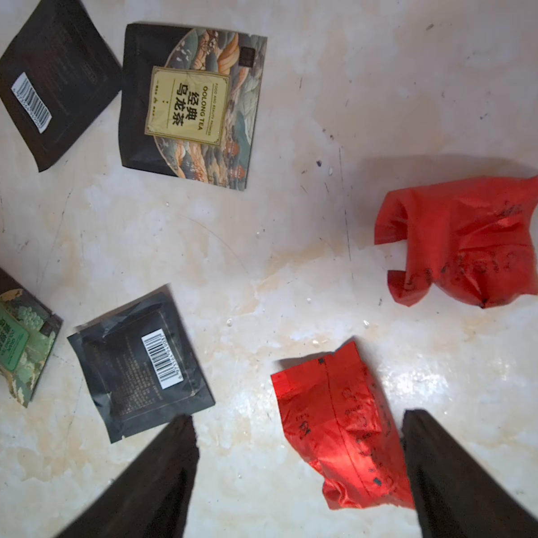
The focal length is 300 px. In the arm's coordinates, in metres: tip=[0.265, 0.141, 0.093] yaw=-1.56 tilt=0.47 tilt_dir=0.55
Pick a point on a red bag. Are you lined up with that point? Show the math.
Red bag: at (335, 413)
Where the gripper would land: (334, 348)
Gap right in the image ≈ 0.003 m
Gap up in the image ≈ -0.026 m
Image right, in the arm's axes = (cos(yaw), sin(yaw)) = (cos(-1.56), sin(-1.56)) = (0.011, -1.000)
Image up, in the arm's axes = (-sin(yaw), cos(yaw)) = (1.000, 0.011)
Move = gap right * image right + gap up * image up = 0.003 * (0.011, -1.000) + (-0.026) * (1.000, 0.011) = (-0.026, -0.003) m
Goal = tip + move = (0.265, 0.141) + (-0.026, -0.003) = (0.239, 0.138) m
Length of the move = sqrt((-0.026)^2 + (-0.003)^2) = 0.026 m
Lined up (within 0.02 m)? 0.026 >= 0.02, so no
